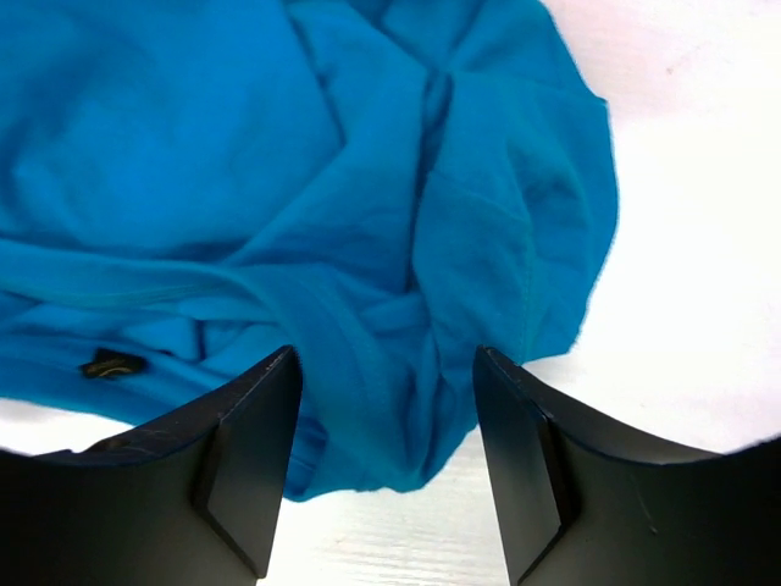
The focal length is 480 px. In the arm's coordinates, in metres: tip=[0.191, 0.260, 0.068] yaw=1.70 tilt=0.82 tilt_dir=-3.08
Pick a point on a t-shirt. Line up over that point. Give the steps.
T-shirt: pixel (245, 160)
Where the gripper would land: (386, 358)
Error right in the image ≈ -0.044 m
Error up in the image ≈ 0.063 m
Image right, in the arm's axes = (cos(yaw), sin(yaw)) = (cos(1.70), sin(1.70)) = (-0.129, 0.992)
Image up, in the arm's axes = (-sin(yaw), cos(yaw)) = (-0.992, -0.129)
Move = error right × image right + error up × image up = -0.044 × (-0.129, 0.992) + 0.063 × (-0.992, -0.129) = (-0.057, -0.052) m
Target = tip + move = (0.191, 0.260) + (-0.057, -0.052) = (0.134, 0.208) m
Length of the move = √((-0.057)² + (-0.052)²) = 0.077 m
Lined up to begin with (within 0.02 m)? 0.077 ≥ 0.02, so no
